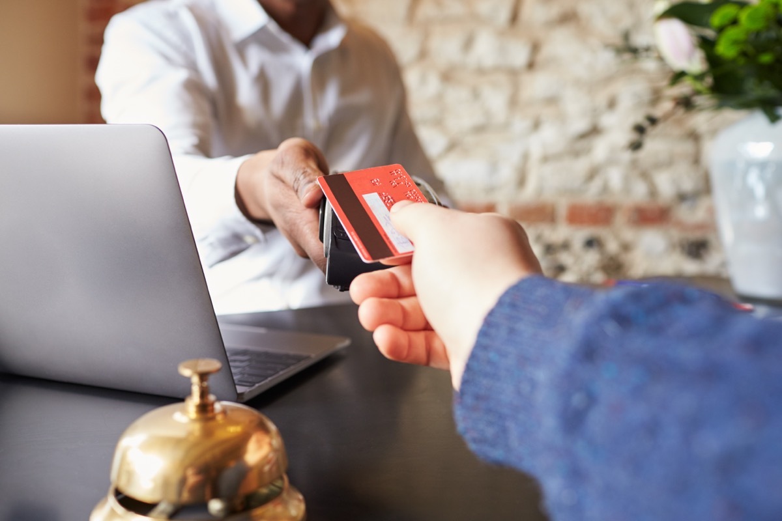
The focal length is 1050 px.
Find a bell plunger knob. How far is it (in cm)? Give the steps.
Location: (200, 387)
Edges: (198, 359), (202, 417)
Span in pixels = √((202 − 198)² + (417 − 359)²) = 58 px
Physical span ≈ 2.5 cm
Depth = focal length × physical span ÷ span in pixels = 1050 × 2.5 ÷ 58 = 45.3 cm
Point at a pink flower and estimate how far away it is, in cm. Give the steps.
Location: (678, 46)
Edges: (658, 19), (698, 73)
Span in pixels = √((698 − 658)² + (73 − 19)²) = 67 px
Physical span ≈ 6.2 cm
Depth = focal length × physical span ÷ span in pixels = 1050 × 6.2 ÷ 67 = 97.2 cm
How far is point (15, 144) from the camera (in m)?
0.58
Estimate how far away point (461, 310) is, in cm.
50.5
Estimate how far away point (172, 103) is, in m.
1.03
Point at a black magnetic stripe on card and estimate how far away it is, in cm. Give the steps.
Location: (358, 217)
Edges: (332, 176), (384, 258)
Span in pixels = √((384 − 332)² + (258 − 176)²) = 97 px
Physical span ≈ 5.3 cm
Depth = focal length × physical span ÷ span in pixels = 1050 × 5.3 ÷ 97 = 57.4 cm
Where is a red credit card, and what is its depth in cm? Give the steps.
Location: (371, 208)
Edges: (356, 170), (391, 258)
Span in pixels = √((391 − 356)² + (258 − 170)²) = 95 px
Physical span ≈ 5.2 cm
Depth = focal length × physical span ÷ span in pixels = 1050 × 5.2 ÷ 95 = 57.5 cm
